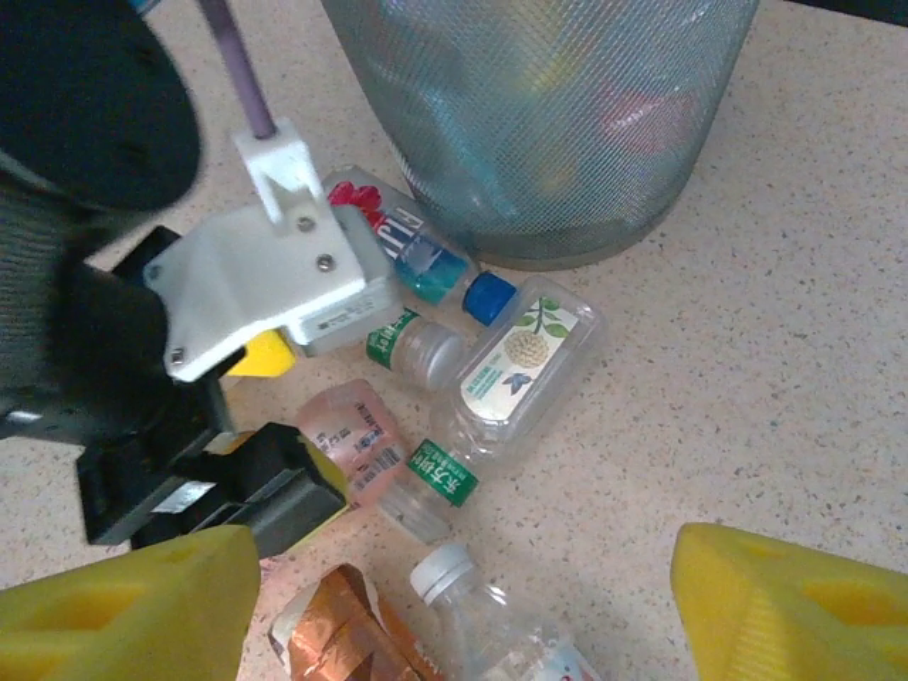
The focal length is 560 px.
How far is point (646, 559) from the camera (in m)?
0.305
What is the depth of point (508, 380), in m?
0.299
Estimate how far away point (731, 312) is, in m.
0.354
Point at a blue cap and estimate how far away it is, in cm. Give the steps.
Location: (487, 297)
Endpoints: (471, 316), (501, 278)
Size in the image = √((501 - 471)² + (316 - 278)²) = 48 px
True size ≈ 3.0 cm
Distance = focal length × true size / size in the image = 560 × 3.0 / 48 = 35.0 cm
